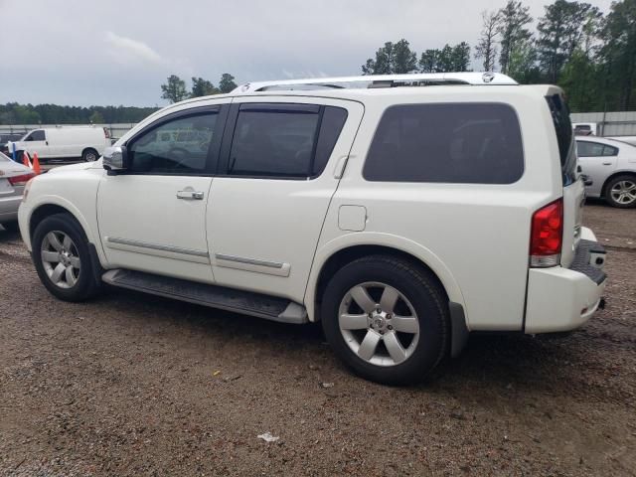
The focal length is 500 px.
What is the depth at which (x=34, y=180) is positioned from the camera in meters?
4.77

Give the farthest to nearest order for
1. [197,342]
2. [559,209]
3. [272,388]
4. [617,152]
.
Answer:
[617,152] → [197,342] → [272,388] → [559,209]

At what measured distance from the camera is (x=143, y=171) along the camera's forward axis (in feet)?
13.4

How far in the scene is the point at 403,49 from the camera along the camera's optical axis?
51594 millimetres

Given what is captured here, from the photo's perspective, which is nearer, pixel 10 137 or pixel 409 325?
pixel 409 325

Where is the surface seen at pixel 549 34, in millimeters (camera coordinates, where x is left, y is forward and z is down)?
(-29866, 64375, -26398)

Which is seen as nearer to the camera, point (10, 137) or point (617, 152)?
point (617, 152)

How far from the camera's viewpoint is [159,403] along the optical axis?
3.01m

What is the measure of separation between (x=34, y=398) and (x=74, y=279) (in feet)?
5.63

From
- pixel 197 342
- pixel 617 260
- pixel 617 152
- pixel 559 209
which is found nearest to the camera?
pixel 559 209

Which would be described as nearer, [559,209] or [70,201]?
[559,209]

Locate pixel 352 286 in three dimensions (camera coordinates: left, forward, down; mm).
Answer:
(-215, 3129, 303)

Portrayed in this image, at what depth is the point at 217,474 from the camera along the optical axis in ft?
7.92

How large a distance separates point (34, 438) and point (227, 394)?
3.48ft

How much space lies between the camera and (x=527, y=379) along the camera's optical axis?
3.26 m

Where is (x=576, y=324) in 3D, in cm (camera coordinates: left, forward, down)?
(-139, 268, 46)

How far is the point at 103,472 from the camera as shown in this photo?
2428 mm

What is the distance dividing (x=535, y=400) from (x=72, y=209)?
3.98m

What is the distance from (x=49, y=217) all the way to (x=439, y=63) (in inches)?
834

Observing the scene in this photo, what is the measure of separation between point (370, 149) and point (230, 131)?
46.0 inches

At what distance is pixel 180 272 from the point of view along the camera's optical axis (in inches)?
155

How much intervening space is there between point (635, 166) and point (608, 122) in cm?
3024

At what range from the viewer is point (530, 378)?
327 cm
